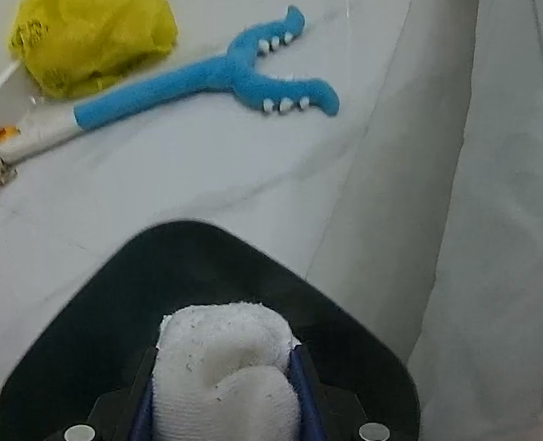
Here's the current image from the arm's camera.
Q1. i need the depth for the surface at (x=261, y=198)
Report lengths in cm.
A1. In camera coordinates, the surface at (x=261, y=198) has a depth of 59.5cm.

Q2. Please tell me the depth of the surface at (x=488, y=226) as seen from the camera. Report lengths in cm.
A2. The z-distance from the camera to the surface at (x=488, y=226) is 20.4cm.

Q3. Find the distance between the surface at (x=200, y=94) and the camera. Report lengths in cm.
A3. From the lens, the surface at (x=200, y=94) is about 71.2cm away.

